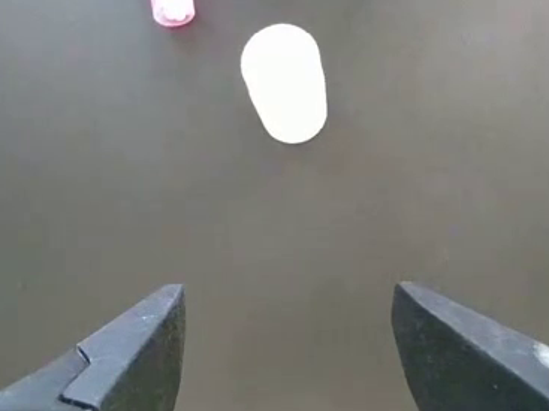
What's the left-right separation from the fingertips to the pink bottle?
[A] right by 0.059 m
[B] left by 0.059 m
B
Which direction along the image's vertical axis must the gripper shift to point at the pink bottle?
[A] down
[B] up
B
How far does the TCP still need to travel forward to reach the level of the pink bottle?
[A] 0.187 m
[B] 0.090 m
A
